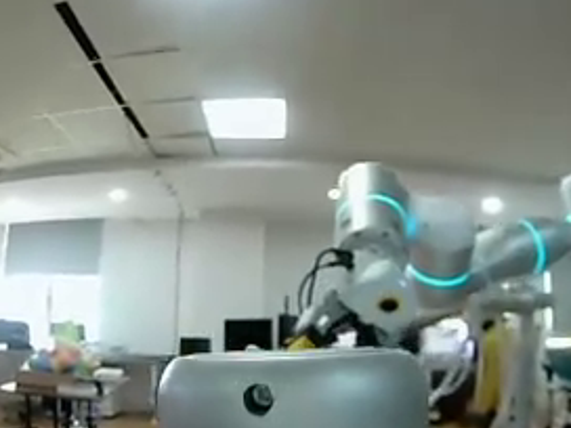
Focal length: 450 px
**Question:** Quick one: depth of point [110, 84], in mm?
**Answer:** 2820 millimeters

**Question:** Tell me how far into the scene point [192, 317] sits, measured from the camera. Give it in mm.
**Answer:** 4823 millimeters

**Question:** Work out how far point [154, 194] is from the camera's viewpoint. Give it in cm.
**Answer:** 465.0 centimeters

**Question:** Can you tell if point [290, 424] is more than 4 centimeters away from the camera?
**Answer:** yes

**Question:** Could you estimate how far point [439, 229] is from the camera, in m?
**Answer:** 0.626 meters

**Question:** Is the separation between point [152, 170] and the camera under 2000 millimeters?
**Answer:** no

